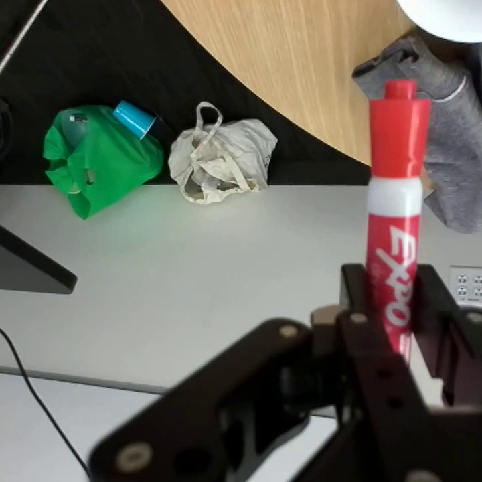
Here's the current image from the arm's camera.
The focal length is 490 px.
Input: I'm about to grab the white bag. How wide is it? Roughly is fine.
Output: 32 centimeters wide.
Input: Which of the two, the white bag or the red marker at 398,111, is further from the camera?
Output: The white bag sits farther back.
